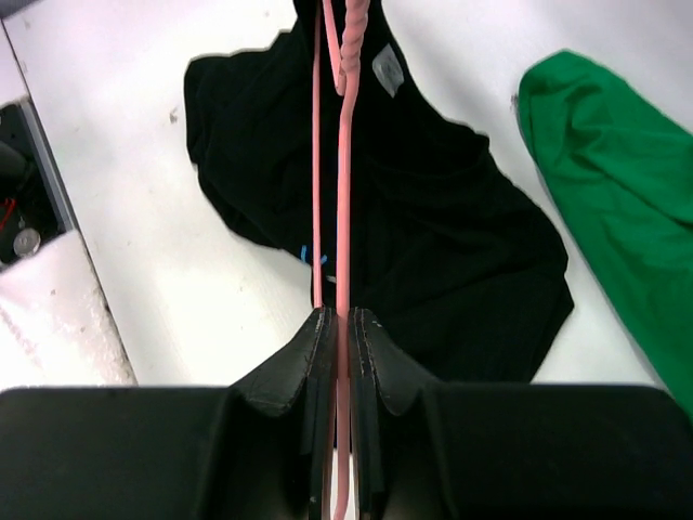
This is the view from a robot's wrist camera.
Guess how far the t-shirt at (433,218) is from the lens.
A: 33.4 cm B: 16.6 cm
-> A
Is the table at (162,271) more than 23 cm from where the picture was taken?
A: Yes B: No
-> A
The point at (397,308) closer than 58 cm to the lens?
A: No B: Yes
-> B
From where the camera stands, is the point at (538,252) or the point at (394,353) closer?
A: the point at (538,252) B: the point at (394,353)
-> B
Give an estimate of the distance between the table at (162,271) and the t-shirt at (433,218).
A: 37.6 cm B: 25.9 cm C: 54.7 cm D: 79.6 cm
-> B
The point at (394,353) to the point at (417,195), how far?
A: 157.1 cm B: 24.3 cm C: 84.4 cm D: 45.3 cm
-> B
The point at (478,297) further away than the point at (61,129)?
A: No B: Yes
-> A
how far is the point at (538,252) from the point at (61,129) in real life
A: 109.2 cm B: 51.9 cm
-> B
